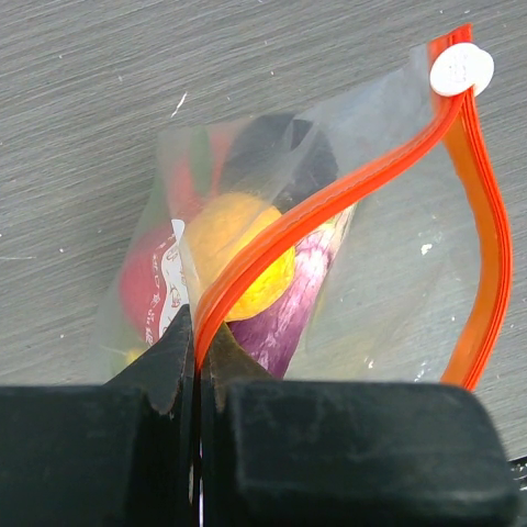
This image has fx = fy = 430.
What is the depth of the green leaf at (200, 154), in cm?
36.8
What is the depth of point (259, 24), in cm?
36.4
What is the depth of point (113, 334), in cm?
36.4
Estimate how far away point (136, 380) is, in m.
0.085
